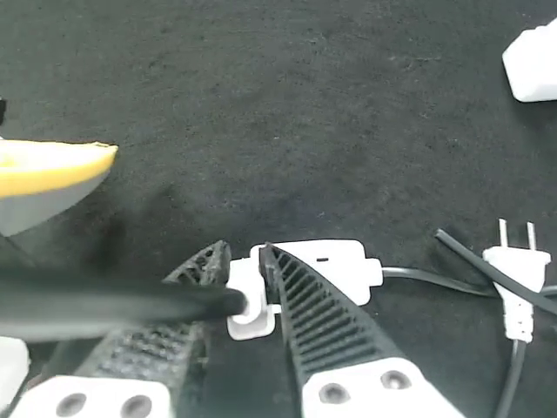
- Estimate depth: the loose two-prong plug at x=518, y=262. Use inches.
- around 6.9 in
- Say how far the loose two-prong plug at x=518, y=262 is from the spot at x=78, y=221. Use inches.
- around 8.2 in
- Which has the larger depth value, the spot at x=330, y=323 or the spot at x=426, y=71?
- the spot at x=426, y=71
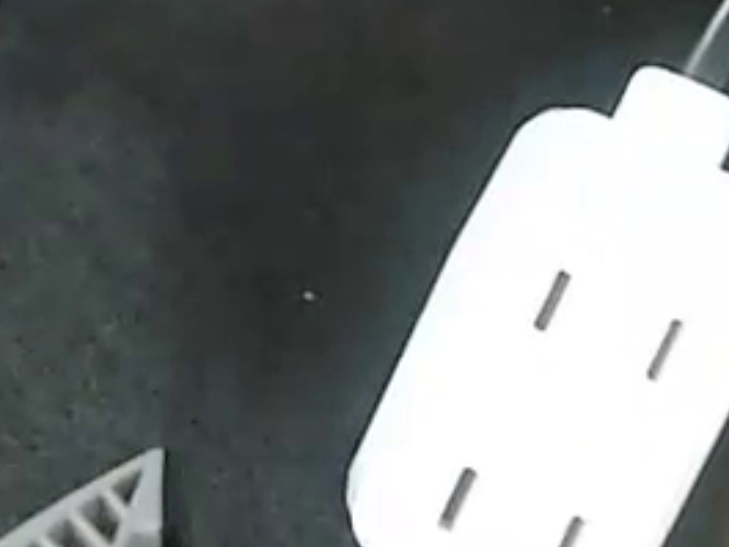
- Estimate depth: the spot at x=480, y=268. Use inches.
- around 4.9 in
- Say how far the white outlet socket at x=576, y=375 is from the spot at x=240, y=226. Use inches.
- around 1.7 in
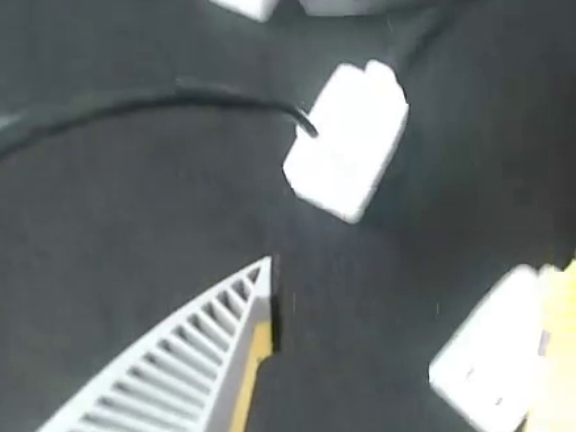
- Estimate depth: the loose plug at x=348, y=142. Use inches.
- around 8.8 in
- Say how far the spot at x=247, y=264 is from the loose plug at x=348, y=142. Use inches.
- around 2.4 in
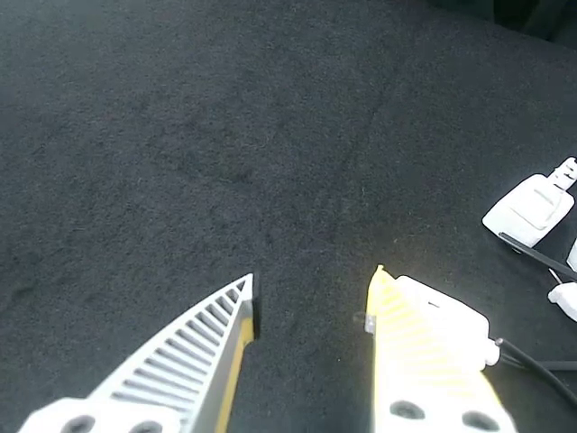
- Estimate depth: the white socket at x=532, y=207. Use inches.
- around 8.9 in
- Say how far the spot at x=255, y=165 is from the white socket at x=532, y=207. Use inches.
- around 6.3 in
